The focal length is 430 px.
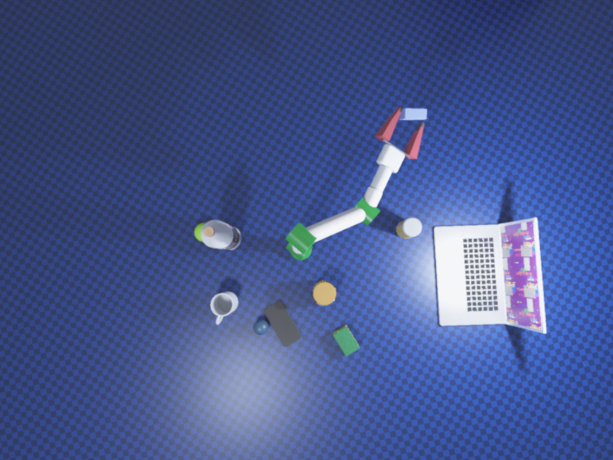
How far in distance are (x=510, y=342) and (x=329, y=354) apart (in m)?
0.653

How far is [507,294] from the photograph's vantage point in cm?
150.7

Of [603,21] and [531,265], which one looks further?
[603,21]

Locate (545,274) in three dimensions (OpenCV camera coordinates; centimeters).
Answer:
(87.1, 16.1, 154.7)

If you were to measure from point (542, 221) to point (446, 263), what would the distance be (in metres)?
0.392

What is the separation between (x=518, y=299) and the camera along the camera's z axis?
4.725ft

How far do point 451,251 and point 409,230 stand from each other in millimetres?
216

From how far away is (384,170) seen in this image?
126.6 cm

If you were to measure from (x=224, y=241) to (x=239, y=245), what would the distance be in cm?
23.7

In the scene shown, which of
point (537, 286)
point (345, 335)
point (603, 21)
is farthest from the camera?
point (603, 21)

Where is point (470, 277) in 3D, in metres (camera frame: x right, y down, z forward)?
(0.593, 0.172, 1.539)

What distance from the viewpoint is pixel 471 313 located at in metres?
1.529

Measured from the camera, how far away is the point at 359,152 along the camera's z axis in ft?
5.232

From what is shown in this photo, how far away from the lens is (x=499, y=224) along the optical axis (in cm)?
154.8

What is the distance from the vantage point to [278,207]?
5.198ft

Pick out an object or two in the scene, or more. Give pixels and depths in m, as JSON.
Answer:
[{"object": "phone", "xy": [282, 323], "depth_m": 1.542}, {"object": "mug", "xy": [223, 304], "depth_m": 1.556}, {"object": "can", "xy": [409, 227], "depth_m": 1.447}, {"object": "ball", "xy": [261, 327], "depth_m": 1.499}]

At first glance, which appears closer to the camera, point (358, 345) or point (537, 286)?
point (537, 286)

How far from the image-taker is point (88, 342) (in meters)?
1.559
